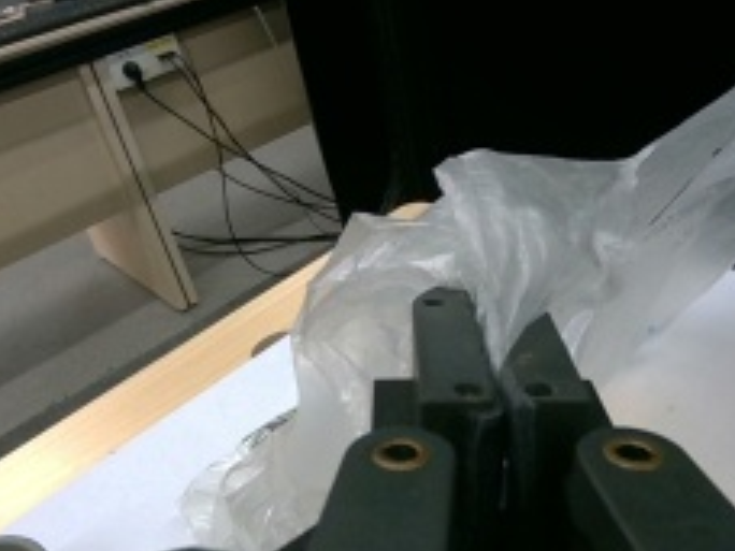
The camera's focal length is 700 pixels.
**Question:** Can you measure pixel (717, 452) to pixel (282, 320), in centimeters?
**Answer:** Approximately 36.8cm.

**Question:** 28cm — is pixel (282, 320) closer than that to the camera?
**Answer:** No

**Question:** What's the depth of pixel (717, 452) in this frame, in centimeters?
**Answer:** Somewhere near 37.6cm.

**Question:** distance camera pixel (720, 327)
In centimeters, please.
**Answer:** Around 46.1cm.

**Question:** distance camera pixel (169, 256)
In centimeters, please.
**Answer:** That's 185.3cm.

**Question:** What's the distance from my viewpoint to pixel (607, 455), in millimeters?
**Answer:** 70mm.

